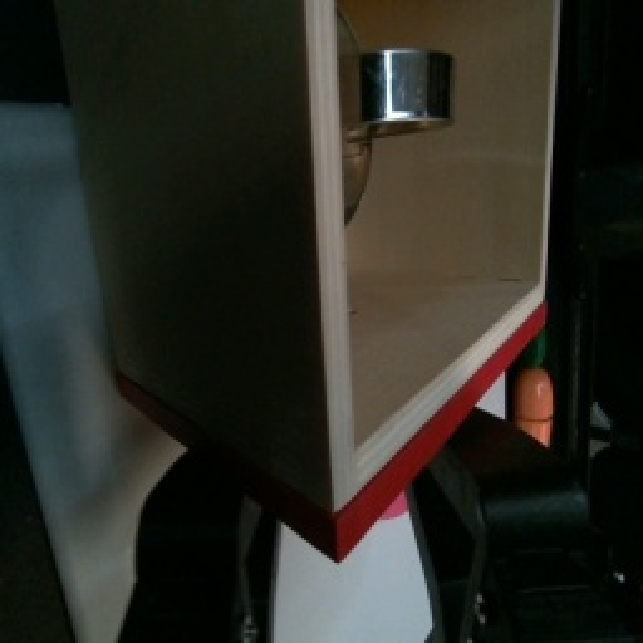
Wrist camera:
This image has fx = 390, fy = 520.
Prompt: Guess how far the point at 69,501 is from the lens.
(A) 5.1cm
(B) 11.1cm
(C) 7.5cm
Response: B

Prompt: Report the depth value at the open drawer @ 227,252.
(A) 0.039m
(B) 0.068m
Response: B

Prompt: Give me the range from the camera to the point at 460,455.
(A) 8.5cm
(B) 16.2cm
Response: A

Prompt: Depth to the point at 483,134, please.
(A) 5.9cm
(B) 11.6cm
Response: B

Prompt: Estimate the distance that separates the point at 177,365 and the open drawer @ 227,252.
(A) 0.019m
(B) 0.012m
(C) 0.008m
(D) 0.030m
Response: D

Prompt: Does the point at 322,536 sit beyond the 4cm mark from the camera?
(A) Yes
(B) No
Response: A

